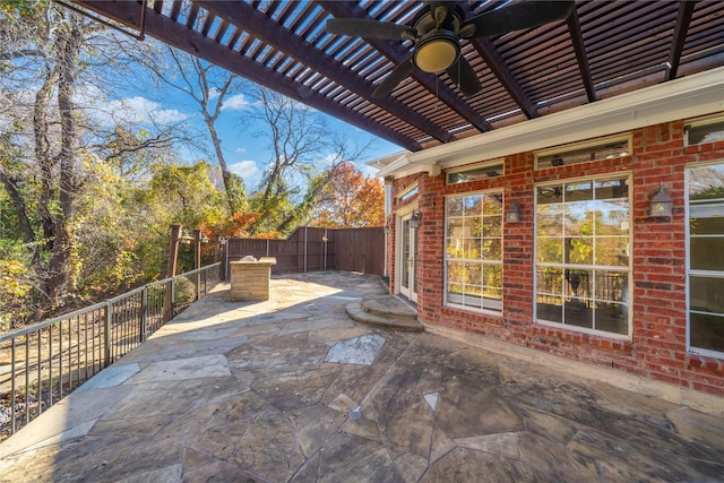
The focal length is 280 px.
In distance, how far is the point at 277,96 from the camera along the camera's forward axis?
15.8 meters

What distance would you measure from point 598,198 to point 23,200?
12.1 metres

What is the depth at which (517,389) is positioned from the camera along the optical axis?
2951mm

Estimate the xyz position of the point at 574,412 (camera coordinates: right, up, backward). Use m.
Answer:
(1.93, -1.56, -2.58)

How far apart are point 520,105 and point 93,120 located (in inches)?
354

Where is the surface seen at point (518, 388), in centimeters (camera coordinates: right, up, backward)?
(165, -155, -297)

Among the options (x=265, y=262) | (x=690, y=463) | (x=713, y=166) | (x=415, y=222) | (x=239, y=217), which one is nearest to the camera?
(x=690, y=463)

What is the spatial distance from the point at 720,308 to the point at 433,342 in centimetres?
293

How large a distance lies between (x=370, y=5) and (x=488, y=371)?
12.5 feet

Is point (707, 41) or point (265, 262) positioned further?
point (265, 262)

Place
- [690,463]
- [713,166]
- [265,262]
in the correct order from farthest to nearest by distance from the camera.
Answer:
[265,262] > [713,166] > [690,463]

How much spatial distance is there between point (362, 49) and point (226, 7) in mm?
1095

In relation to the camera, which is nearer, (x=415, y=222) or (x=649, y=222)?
(x=649, y=222)

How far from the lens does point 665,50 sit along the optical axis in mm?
2400

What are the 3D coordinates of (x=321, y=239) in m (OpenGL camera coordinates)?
(-1.91, 0.11, -13.48)

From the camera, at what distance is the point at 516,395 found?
284cm

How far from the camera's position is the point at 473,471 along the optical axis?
190 centimetres

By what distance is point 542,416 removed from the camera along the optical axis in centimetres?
249

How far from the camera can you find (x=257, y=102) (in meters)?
15.7

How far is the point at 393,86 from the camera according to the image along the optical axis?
2.35 meters

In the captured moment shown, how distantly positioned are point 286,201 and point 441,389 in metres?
14.6

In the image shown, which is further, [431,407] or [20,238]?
[20,238]

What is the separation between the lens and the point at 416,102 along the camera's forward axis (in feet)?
11.0
